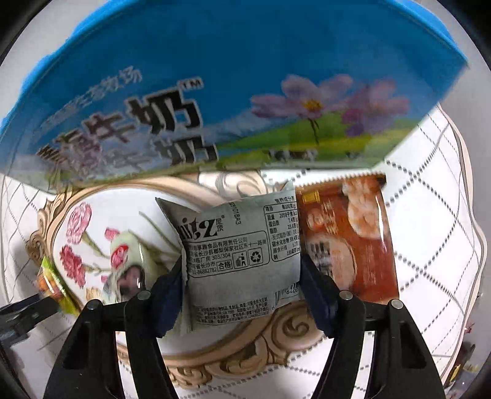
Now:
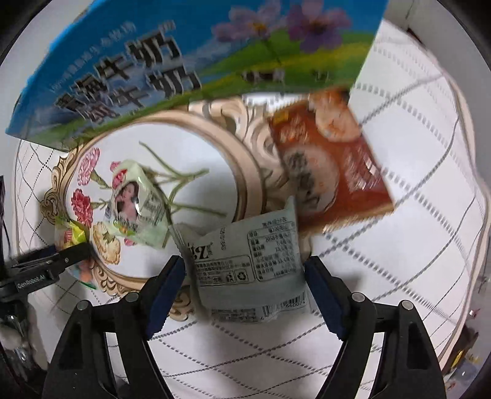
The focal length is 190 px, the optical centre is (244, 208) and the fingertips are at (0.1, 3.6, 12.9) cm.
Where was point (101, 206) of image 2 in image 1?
[95, 272]
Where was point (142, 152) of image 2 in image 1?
[143, 225]
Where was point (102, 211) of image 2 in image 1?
[96, 278]
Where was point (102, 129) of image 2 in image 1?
[95, 183]
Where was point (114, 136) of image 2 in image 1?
[108, 196]
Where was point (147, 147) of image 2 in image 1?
[150, 220]
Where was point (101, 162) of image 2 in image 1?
[94, 225]
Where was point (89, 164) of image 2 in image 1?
[80, 222]
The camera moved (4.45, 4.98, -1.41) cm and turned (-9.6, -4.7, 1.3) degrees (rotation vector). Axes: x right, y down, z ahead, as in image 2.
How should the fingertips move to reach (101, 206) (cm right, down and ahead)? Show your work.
Same point in image 1: (95, 272)
Lens distortion: too large to triangulate
Depth by eye ≈ 15.1 cm
Right of the camera ≈ -14.4 cm
Down from the camera ≈ -0.1 cm
From the fingertips = (right, down, depth) − fingertips = (-14.4, -0.1, 15.1) − (0.1, 3.6, 12.9) = (-14.5, -3.7, 2.2) cm
Between the fingers? no
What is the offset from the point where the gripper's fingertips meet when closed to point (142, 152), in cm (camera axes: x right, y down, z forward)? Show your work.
Same point in image 1: (143, 225)
Lens distortion: too large to triangulate
Depth by eye ≈ 14.0 cm
Right of the camera ≈ -8.7 cm
Down from the camera ≈ -4.7 cm
From the fingertips = (right, down, depth) − fingertips = (-8.7, -4.7, 14.0) − (0.1, 3.6, 12.9) = (-8.8, -8.3, 1.1) cm
Between the fingers? no
